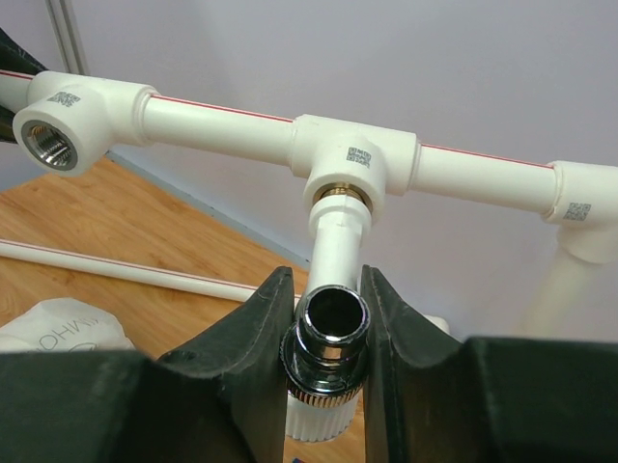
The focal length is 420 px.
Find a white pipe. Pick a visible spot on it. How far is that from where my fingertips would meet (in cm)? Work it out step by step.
Where the fingertips would meet: at (309, 279), depth: about 14.9 cm
White pipe: at (470, 176), depth: about 20.5 cm
Forward = object depth - fingertip depth = 20.5 - 14.9 = 5.6 cm
Right of the fingertips: about 7.8 cm
Down from the fingertips: about -4.4 cm
Distance = sqrt(forward^2 + right^2 + down^2) = sqrt(5.6^2 + 7.8^2 + (-4.4)^2) = 10.6 cm
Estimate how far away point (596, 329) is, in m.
0.487
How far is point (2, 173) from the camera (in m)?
0.793
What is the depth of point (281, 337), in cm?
10.7
